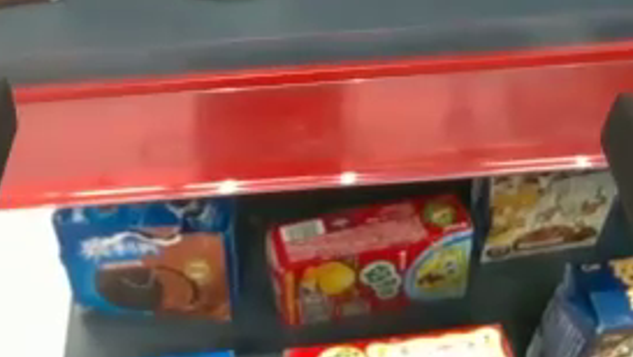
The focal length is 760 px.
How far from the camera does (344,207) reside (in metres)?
0.611

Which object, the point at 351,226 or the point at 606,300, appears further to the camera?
the point at 351,226

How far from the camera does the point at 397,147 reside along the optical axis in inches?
9.72

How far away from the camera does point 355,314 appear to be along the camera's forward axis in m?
0.643

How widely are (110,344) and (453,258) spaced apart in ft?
0.946

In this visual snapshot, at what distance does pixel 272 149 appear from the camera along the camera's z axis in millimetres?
242

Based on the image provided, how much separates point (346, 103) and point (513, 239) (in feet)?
1.490

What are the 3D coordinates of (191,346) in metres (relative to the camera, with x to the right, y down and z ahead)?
(-0.103, 0.138, 0.623)

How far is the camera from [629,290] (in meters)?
0.482

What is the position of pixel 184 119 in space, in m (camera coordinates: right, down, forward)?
(-0.041, -0.019, 0.234)

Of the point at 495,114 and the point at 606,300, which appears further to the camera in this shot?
the point at 606,300

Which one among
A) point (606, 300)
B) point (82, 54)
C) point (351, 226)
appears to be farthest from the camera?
point (351, 226)

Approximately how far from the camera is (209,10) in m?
0.245

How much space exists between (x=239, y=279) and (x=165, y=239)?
89 mm

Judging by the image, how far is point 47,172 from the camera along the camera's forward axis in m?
0.238

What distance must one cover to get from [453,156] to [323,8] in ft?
0.208

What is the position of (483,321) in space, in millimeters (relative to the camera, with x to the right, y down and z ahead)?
(136, 116, 643)

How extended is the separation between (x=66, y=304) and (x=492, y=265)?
1.235ft

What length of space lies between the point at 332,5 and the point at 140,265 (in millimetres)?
401

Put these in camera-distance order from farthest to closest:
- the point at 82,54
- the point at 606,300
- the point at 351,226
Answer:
the point at 351,226 → the point at 606,300 → the point at 82,54

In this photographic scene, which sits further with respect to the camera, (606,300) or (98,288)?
(98,288)

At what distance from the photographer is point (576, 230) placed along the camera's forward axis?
0.669m

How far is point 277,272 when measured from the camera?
1.934ft
